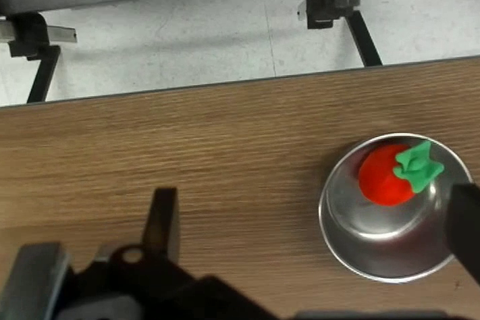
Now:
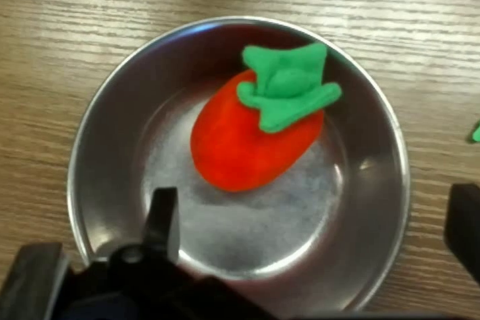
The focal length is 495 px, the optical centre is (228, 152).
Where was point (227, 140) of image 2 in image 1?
[390, 191]
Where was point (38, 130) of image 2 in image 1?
[267, 188]
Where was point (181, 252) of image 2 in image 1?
[357, 231]
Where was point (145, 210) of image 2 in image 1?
[336, 217]
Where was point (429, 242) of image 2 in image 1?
hidden
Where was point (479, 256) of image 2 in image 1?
on the gripper
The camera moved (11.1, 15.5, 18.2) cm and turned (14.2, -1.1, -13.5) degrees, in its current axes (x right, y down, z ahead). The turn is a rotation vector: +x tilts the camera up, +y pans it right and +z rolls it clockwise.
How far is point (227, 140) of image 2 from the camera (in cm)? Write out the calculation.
In image 1: (390, 191)
Lens distortion: small
Without the rotation = (390, 191) rotated by (-14.2, 1.1, 13.5) degrees = (381, 361)
Parallax in y = 361 - 140 = 221 px
Pixels from centre = 361 - 152 = 209 px
Depth = (focal length * move down - pixels from centre * move ahead) / parallax = (495 * 15.5 - 209 * 18.2) / 221 = (7672.5 - 3803.8) / 221 = 3868.7 / 221 = 17.5 cm
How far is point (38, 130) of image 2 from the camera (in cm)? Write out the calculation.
In image 1: (267, 188)
Lens distortion: small
Without the rotation = (267, 188) rotated by (-14.2, 1.1, 13.5) degrees = (254, 325)
Parallax in x = 254 - 38 = 216 px
Pixels from centre = 254 - 228 = 26 px
Depth = (focal length * move right - pixels from centre * move ahead) / parallax = (495 * 11.1 - 26 * 18.2) / 216 = (5494.5 - 473.2) / 216 = 5021.3 / 216 = 23.2 cm
